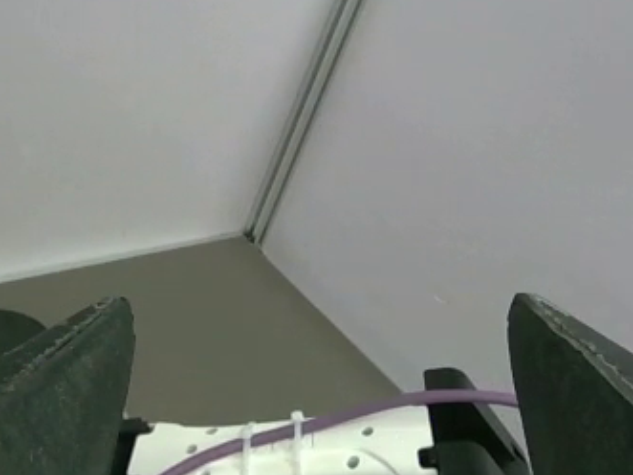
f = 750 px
Which of these two is further from the camera: pixel [404, 119], pixel [205, 470]?

Pixel [404, 119].

What is the distance between pixel [404, 119] and pixel [444, 271], measured point to point? Round it.

21 cm.

What distance separates pixel [217, 267] from the camera? Round it.

111 cm.

What depth would a depth sensor at the camera report for pixel [295, 249]? Round it.

120 cm.

Which object has the greater depth, pixel [524, 276] or pixel [299, 158]?

Pixel [299, 158].

What distance is pixel [444, 271] from the camera at? Round it.

102 cm.

I want to know how far pixel [524, 276] is from pixel [217, 267]. Round it.

44 cm.

